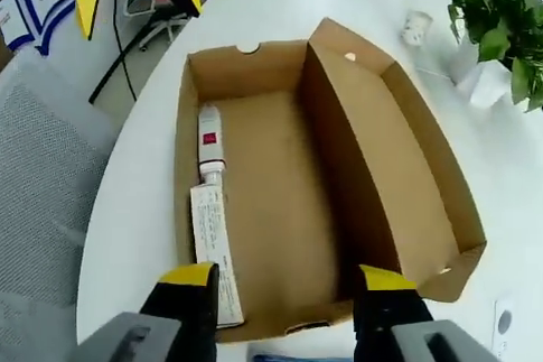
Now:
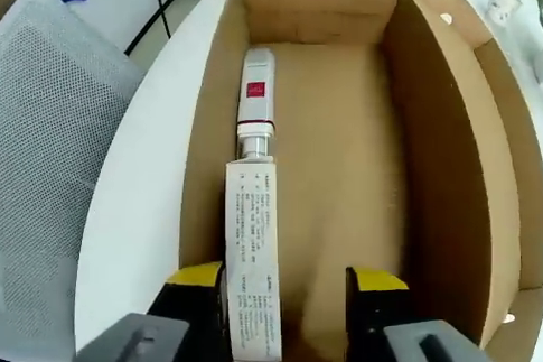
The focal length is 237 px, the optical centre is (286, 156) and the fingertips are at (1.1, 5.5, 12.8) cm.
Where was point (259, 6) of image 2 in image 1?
[205, 74]
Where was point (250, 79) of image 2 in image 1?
[204, 131]
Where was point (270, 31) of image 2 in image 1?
[215, 92]
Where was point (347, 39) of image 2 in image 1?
[273, 88]
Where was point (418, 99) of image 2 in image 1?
[326, 125]
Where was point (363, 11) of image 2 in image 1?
[282, 66]
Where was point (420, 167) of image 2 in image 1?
[335, 175]
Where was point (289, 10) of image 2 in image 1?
[227, 74]
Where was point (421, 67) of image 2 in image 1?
[325, 103]
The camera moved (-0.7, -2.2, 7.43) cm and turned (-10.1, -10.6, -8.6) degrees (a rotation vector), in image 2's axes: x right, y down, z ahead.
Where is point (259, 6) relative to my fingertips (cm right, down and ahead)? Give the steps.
Same point in image 1: (205, 74)
Lens distortion: too large to triangulate
Depth by eye ≈ 18.7 cm
Right of the camera ≈ -2.5 cm
Down from the camera ≈ -14.1 cm
Offset = (right, down, depth) − fingertips = (-2.5, -14.1, 18.7) − (1.1, 5.5, 12.8) = (-3.6, -19.6, 5.9) cm
Between the fingers? no
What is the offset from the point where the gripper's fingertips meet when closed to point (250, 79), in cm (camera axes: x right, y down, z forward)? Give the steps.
Same point in image 1: (204, 131)
Lens distortion: small
Without the rotation = (204, 131) rotated by (10.1, 10.6, 8.6) degrees = (256, 81)
Disparity in x = 256 − 250 = 6 px, too small to triangulate
Depth by eye ≈ 18.9 cm
Right of the camera ≈ -3.0 cm
Down from the camera ≈ -6.5 cm
Offset = (right, down, depth) − fingertips = (-3.0, -6.5, 18.9) − (1.1, 5.5, 12.8) = (-4.1, -12.0, 6.1) cm
Between the fingers? no
